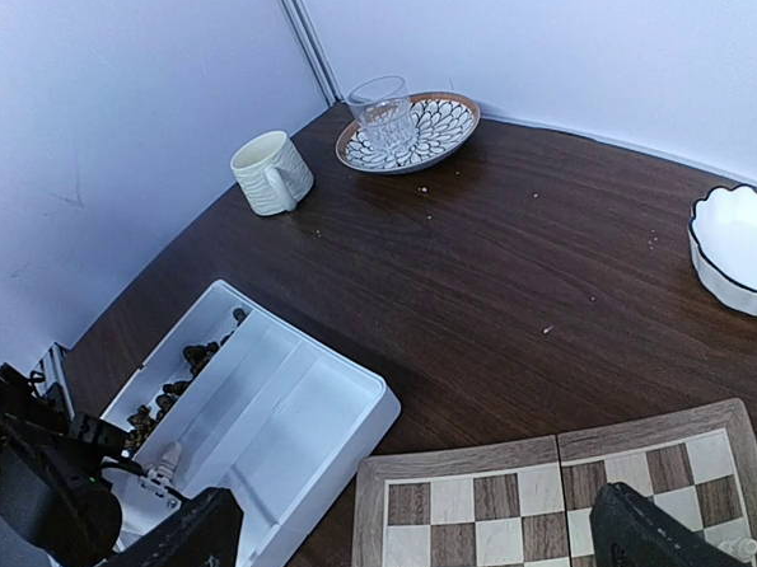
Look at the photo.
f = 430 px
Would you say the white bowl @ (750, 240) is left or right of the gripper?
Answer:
right
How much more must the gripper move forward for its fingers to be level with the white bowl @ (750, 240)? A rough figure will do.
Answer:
about 10 inches
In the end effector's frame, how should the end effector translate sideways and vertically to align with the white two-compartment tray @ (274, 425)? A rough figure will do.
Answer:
left by 5 inches / down by 7 inches
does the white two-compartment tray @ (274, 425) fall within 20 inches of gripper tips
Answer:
yep
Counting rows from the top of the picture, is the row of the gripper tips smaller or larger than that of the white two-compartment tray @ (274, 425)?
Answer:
larger
